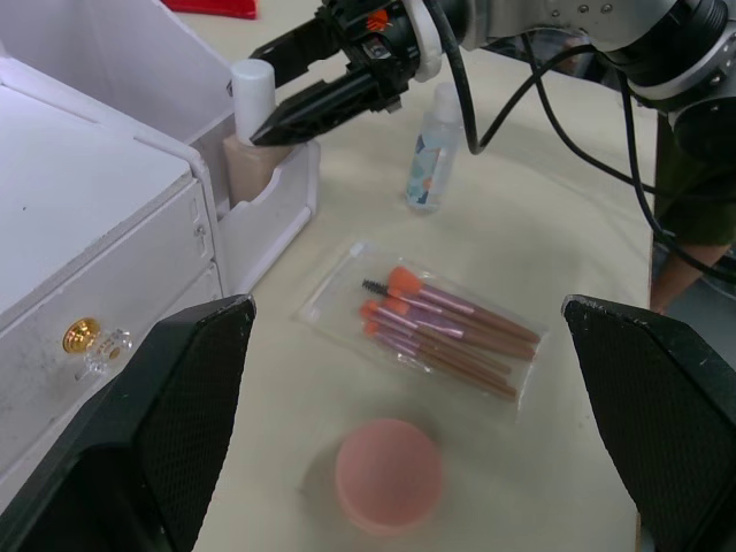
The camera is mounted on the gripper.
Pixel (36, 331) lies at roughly 15 centimeters from the camera.
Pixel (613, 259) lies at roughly 37 centimeters from the camera.
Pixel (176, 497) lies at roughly 6 centimeters from the camera.
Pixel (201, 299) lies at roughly 24 centimeters from the camera.
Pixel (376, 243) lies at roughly 35 centimeters from the camera.
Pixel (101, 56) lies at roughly 32 centimeters from the camera.
